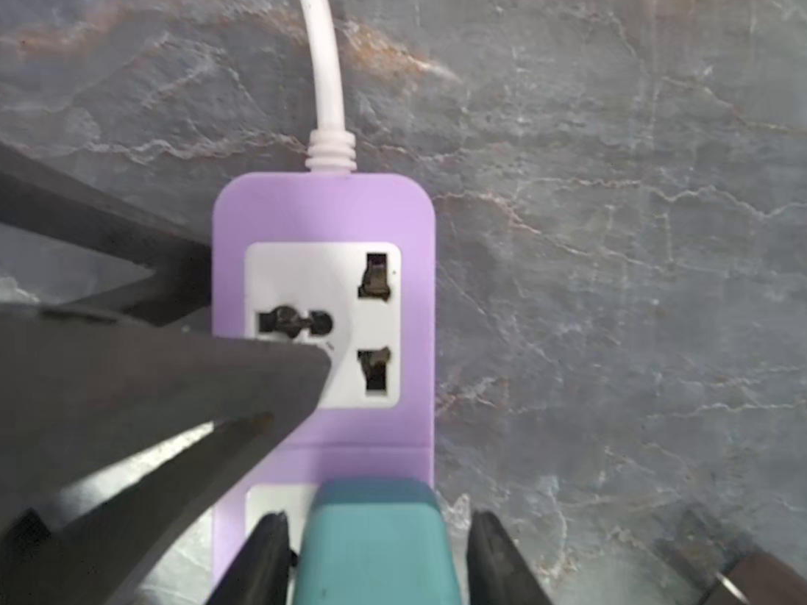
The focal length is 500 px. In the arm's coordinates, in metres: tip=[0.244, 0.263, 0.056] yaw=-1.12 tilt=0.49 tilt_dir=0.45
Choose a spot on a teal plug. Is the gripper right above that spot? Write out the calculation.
Teal plug: at (374, 604)
Going straight down, the gripper lands at: (370, 542)
Offset right in the image ≈ 0.001 m
Offset up in the image ≈ 0.003 m
Image right, in the arm's axes = (cos(yaw), sin(yaw)) = (cos(-1.12), sin(-1.12)) = (0.436, -0.900)
Image up, in the arm's axes = (-sin(yaw), cos(yaw)) = (0.900, 0.436)
Move = offset right * image right + offset up * image up = 0.001 * (0.436, -0.900) + 0.003 * (0.900, 0.436) = (0.003, 0.000) m
New position = tip + move = (0.244, 0.263) + (0.003, 0.000) = (0.247, 0.263) m
Distance to move = sqrt(0.003^2 + 0.000^2) = 0.003 m
Lined up (within 0.02 m)? 0.003 < 0.02, so yes
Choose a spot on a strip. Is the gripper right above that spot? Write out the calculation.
Strip: at (324, 207)
Going straight down, the gripper lands at: (370, 542)
Offset right in the image ≈ -0.009 m
Offset up in the image ≈ 0.061 m
Image right, in the arm's axes = (cos(yaw), sin(yaw)) = (cos(-1.12), sin(-1.12)) = (0.436, -0.900)
Image up, in the arm's axes = (-sin(yaw), cos(yaw)) = (0.900, 0.436)
Move = offset right * image right + offset up * image up = -0.009 * (0.436, -0.900) + 0.061 * (0.900, 0.436) = (0.051, 0.035) m
New position = tip + move = (0.244, 0.263) + (0.051, 0.035) = (0.295, 0.298) m
Distance to move = sqrt(0.051^2 + 0.035^2) = 0.062 m
Lined up (within 0.02 m)? 0.062 >= 0.02, so no
